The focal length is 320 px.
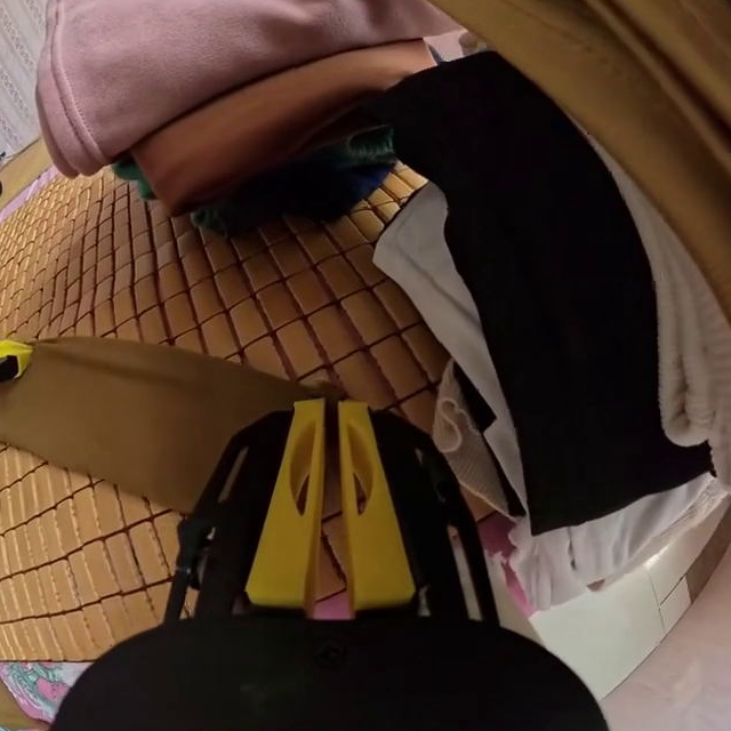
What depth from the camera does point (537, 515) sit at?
0.342ft

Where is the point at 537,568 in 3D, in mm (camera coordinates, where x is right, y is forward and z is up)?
(84, 121, -92)

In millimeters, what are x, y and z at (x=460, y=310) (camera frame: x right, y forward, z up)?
(48, 157, 28)

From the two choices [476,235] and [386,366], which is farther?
[386,366]

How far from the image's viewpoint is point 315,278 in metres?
0.236

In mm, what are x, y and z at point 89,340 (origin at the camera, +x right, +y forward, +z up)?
(-236, 212, 28)

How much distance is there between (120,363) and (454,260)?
0.244m

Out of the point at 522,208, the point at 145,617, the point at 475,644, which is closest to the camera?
the point at 475,644

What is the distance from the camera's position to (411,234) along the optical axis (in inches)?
8.11

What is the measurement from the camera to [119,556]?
0.499 feet

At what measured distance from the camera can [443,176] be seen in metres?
0.128

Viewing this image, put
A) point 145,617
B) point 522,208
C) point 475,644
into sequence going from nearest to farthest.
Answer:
point 475,644
point 522,208
point 145,617

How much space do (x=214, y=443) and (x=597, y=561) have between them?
0.726 ft

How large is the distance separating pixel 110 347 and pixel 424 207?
0.853ft

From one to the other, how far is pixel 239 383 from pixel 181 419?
48 mm

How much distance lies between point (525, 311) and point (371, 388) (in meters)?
0.112

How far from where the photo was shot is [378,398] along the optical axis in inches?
7.70

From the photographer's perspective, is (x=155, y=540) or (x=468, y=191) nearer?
(x=468, y=191)

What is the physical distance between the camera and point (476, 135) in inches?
4.15

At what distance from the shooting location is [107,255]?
0.276m

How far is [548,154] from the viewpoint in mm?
86

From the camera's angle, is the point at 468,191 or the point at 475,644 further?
the point at 468,191

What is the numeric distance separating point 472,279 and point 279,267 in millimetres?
160
